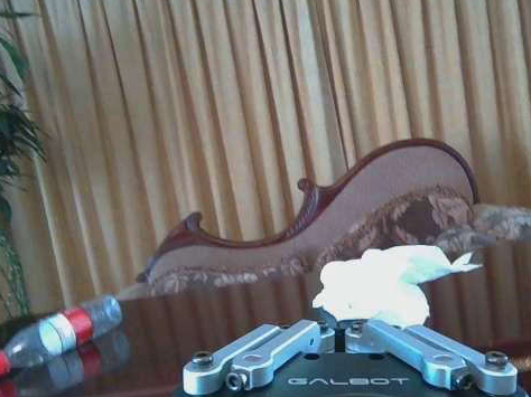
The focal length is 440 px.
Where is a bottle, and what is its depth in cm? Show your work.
Position in the image: (66, 329)
Endpoints: (44, 319), (61, 353)
Apparent span = sqrt((61 - 44)^2 + (353 - 319)^2) = 38 px
Physical span ≈ 6.2 cm
Depth = focal length * physical span / apparent span = 440 * 6.2 / 38 = 71.8 cm
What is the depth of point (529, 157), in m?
2.570
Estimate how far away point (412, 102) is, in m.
2.597
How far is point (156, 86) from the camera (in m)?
2.602
